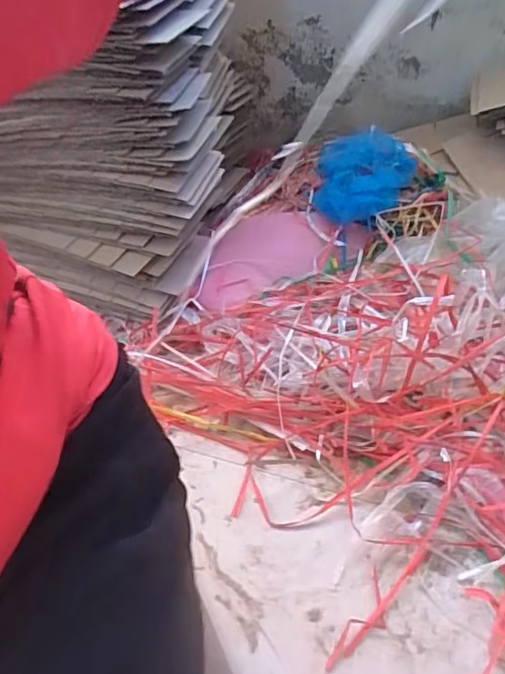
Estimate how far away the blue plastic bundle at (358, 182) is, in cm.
106.6
